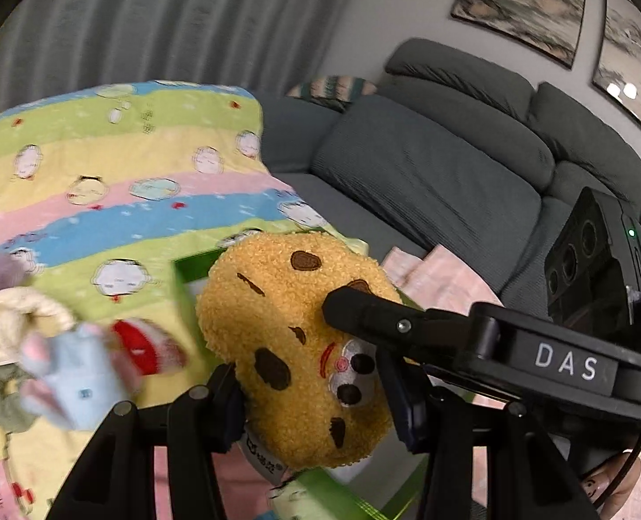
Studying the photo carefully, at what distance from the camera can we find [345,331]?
10.5 cm

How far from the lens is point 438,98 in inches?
28.79

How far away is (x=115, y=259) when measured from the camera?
0.289 m

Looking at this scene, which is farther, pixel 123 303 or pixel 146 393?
pixel 123 303

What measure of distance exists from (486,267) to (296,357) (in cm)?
66.1

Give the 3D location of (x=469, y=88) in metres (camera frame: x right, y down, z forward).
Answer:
(0.498, -0.591, 0.684)

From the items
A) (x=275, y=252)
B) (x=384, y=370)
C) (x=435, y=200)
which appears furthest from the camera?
(x=435, y=200)

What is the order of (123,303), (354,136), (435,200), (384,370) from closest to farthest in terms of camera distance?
(384,370), (123,303), (435,200), (354,136)

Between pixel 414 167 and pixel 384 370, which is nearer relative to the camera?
pixel 384 370

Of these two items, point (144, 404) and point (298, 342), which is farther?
point (144, 404)

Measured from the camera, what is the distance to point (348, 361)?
0.360 feet

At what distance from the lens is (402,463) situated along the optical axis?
0.616 feet

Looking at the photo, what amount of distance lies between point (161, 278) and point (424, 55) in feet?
3.500

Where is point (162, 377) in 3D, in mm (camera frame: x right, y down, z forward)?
(-144, 105, 201)

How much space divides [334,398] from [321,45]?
1.533m

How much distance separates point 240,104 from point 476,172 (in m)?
0.661

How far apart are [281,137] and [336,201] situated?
0.268m

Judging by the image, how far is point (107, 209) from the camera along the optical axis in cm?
35.2

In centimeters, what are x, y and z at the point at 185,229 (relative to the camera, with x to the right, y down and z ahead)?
(-20.8, -4.8, 38.1)

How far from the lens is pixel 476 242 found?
606 mm

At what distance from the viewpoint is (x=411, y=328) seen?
0.281ft

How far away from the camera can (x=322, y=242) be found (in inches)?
5.42

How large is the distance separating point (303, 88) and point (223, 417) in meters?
1.129
